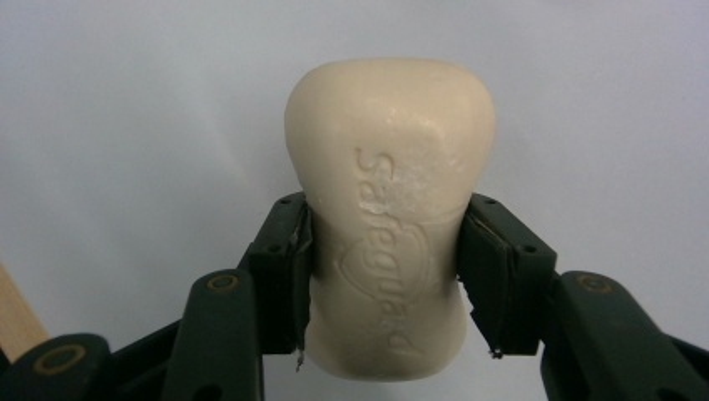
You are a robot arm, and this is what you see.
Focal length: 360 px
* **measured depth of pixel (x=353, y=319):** 89 millimetres
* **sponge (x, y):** not in the image
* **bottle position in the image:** no bottle visible
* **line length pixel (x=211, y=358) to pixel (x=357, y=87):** 56 millimetres
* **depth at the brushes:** no brushes in this image
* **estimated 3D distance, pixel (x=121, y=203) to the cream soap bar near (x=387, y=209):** 125 millimetres
